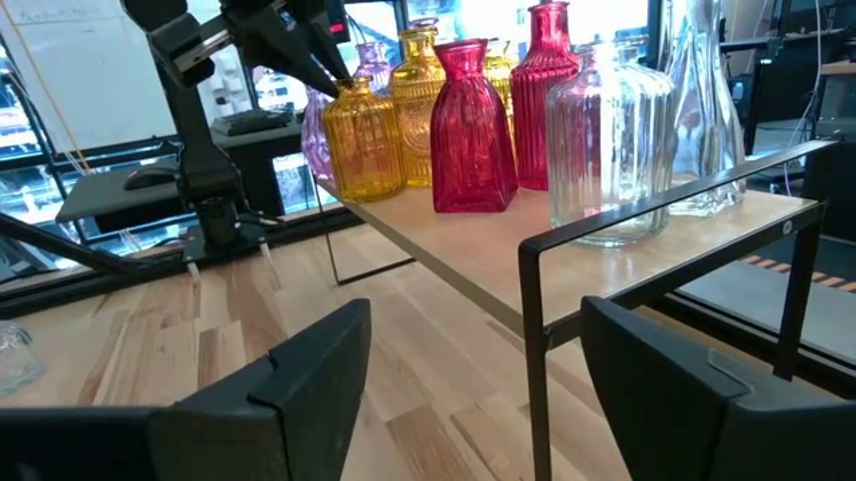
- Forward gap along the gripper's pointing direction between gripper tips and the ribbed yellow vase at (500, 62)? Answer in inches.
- 11.9 in
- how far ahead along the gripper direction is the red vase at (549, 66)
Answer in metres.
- 0.228 m
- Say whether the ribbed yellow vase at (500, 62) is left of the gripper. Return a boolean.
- false
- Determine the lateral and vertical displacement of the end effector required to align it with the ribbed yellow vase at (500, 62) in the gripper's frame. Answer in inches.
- 1.7 in right and 2.8 in up
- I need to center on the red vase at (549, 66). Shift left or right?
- right
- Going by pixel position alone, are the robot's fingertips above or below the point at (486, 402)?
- above
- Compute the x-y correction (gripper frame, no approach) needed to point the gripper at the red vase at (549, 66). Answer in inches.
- 2.6 in right and 2.6 in up
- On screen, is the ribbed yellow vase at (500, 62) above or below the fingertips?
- above
